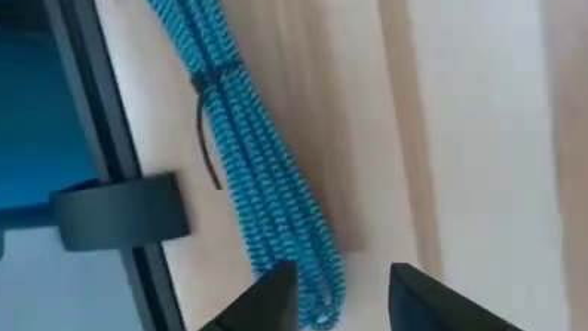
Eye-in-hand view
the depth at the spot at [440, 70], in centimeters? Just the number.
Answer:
15.7
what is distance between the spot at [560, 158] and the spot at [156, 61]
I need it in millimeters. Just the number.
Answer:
148
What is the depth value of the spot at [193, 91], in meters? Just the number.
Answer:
0.188
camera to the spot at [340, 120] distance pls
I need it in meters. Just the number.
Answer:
0.173
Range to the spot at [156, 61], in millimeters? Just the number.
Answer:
193
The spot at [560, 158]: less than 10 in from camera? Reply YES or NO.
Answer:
YES
